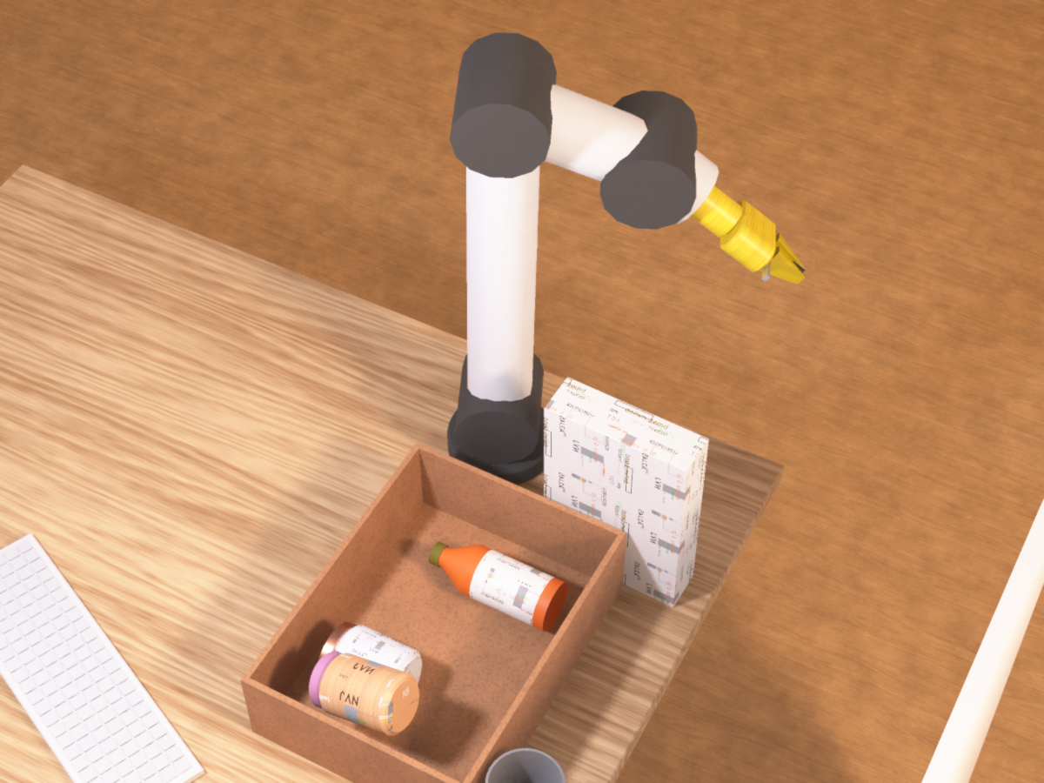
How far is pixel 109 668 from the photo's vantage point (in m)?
2.255

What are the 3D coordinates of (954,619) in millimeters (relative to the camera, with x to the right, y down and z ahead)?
(811, 428, 3433)

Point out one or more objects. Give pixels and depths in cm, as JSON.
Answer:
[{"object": "bottle", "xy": [502, 583], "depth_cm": 227.5}, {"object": "keyboard", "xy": [79, 681], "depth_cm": 224.4}]

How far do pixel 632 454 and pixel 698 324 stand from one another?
180.2 centimetres

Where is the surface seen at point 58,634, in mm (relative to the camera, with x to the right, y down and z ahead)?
(-579, 304, 2291)

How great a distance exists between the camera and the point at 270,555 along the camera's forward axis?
238.3cm

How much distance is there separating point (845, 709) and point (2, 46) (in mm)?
2642

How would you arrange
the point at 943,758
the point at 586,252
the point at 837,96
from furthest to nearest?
1. the point at 837,96
2. the point at 586,252
3. the point at 943,758

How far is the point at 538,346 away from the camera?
3.877 metres

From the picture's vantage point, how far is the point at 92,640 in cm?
228.5

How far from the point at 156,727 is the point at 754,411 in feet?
6.046

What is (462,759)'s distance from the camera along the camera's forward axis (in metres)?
2.188

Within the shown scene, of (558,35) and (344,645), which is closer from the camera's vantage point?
(344,645)

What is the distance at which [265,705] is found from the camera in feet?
7.018

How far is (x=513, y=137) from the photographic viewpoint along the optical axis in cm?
198.3

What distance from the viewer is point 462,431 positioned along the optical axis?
2.380 meters

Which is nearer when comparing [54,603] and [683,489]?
[683,489]

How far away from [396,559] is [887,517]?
4.913ft
